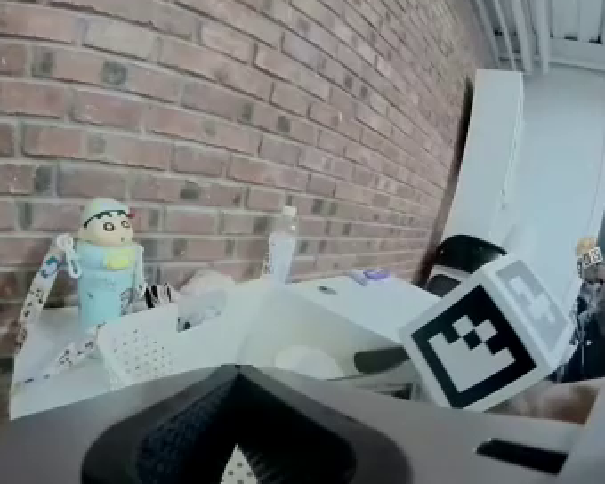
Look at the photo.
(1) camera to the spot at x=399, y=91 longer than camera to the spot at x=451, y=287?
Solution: no
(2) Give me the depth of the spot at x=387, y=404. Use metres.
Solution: 0.078 meters
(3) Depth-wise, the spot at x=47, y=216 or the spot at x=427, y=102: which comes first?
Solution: the spot at x=47, y=216
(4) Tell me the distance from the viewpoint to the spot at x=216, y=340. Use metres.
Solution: 0.311 meters
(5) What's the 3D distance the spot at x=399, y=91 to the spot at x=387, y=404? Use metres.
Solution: 1.037 meters
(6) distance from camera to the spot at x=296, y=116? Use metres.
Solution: 0.592 meters
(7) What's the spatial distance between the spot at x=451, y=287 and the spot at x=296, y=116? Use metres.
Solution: 1.292 meters
